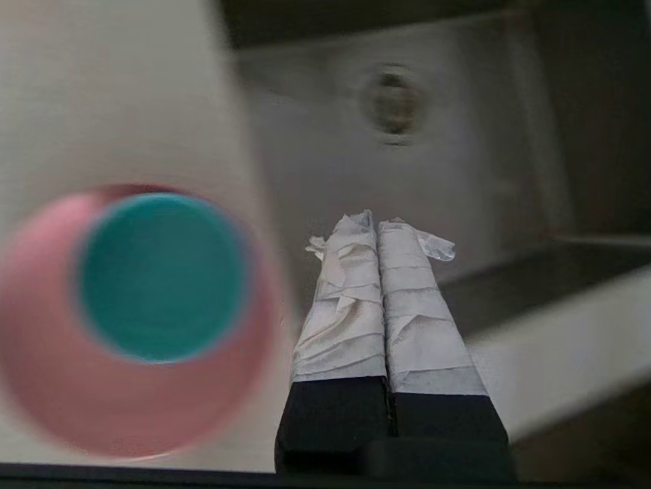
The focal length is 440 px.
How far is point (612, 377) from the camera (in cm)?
47.0
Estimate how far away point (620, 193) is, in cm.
60.2
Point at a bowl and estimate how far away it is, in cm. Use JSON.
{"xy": [165, 276], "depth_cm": 31.3}
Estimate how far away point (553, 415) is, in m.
0.45
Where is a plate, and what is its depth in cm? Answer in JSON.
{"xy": [97, 401], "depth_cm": 31.7}
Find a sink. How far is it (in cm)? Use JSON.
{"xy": [470, 170], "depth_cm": 67.6}
